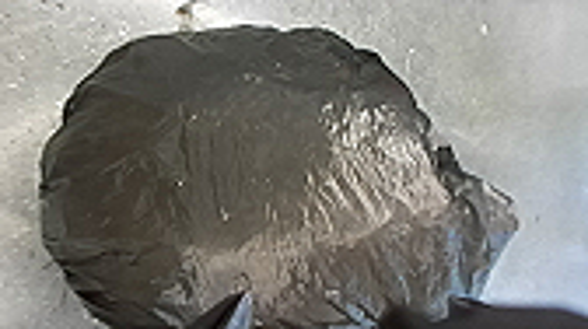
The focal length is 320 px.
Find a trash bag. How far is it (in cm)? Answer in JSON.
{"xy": [253, 176], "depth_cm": 18.4}
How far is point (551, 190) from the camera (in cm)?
98.9
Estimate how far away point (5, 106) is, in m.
0.306
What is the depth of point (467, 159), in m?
0.739
